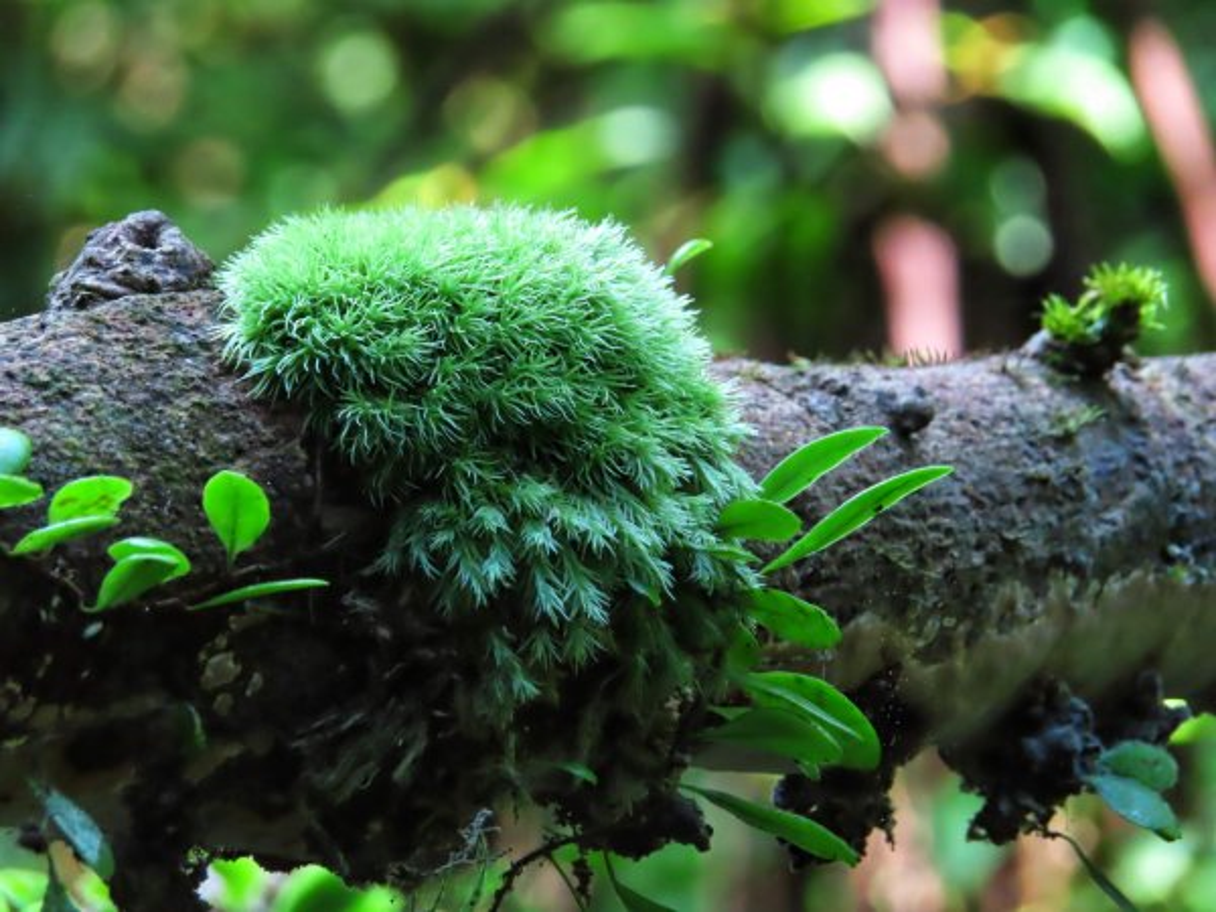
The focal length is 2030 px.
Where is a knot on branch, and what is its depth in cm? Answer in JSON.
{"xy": [130, 264], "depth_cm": 32.7}
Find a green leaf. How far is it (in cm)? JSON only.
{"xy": [858, 513], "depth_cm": 33.2}
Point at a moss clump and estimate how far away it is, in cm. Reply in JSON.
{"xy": [519, 454], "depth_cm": 31.9}
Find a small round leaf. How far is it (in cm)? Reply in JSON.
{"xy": [236, 511], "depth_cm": 29.4}
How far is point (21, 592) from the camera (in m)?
0.29
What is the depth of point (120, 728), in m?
0.30
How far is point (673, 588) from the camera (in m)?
0.32
